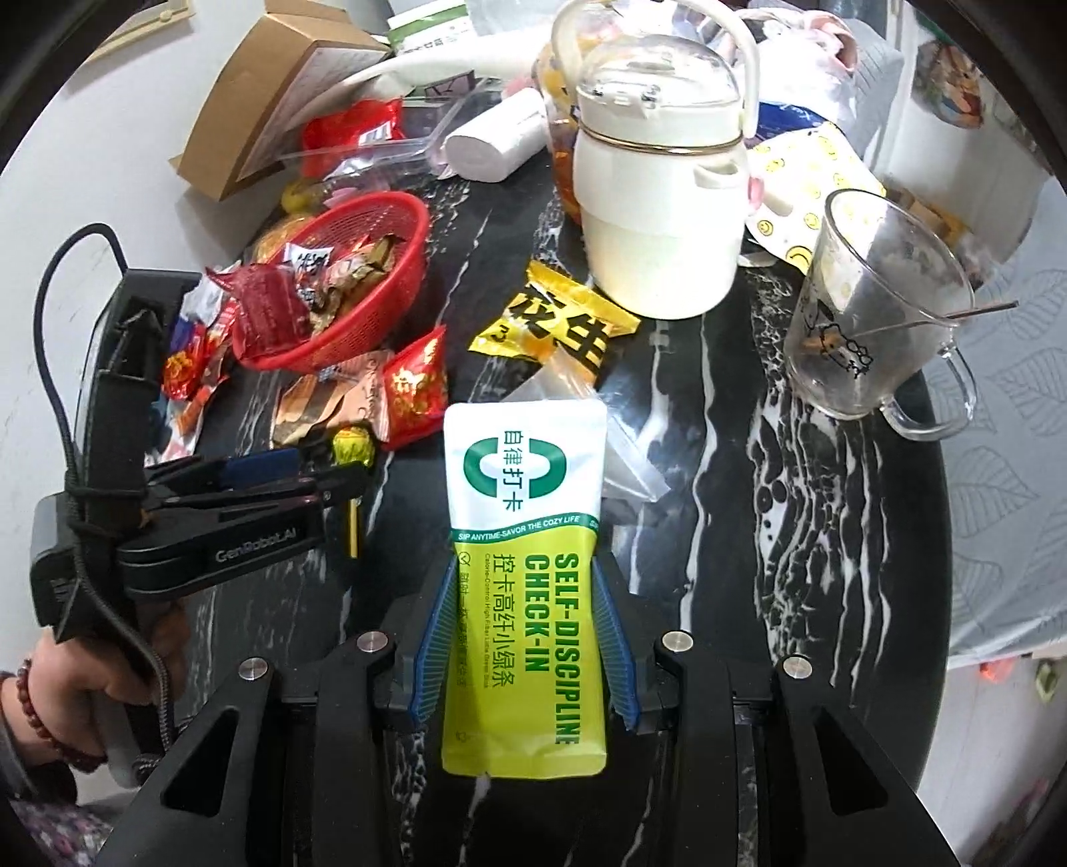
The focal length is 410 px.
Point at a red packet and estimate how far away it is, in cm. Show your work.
Position in the image: (413, 381)
Opposite edges: (383, 387), (447, 387)
Size in pixels = 447 - 383 = 64 px
Real size: about 3.7 cm
Distance = focal length * real size / size in pixels = 410 * 3.7 / 64 = 23.7 cm
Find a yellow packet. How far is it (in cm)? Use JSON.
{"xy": [524, 467], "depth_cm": 12.6}
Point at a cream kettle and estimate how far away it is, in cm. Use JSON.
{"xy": [665, 121], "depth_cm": 11.7}
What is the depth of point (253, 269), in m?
0.229
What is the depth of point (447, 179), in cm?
36.8
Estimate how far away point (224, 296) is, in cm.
36.3
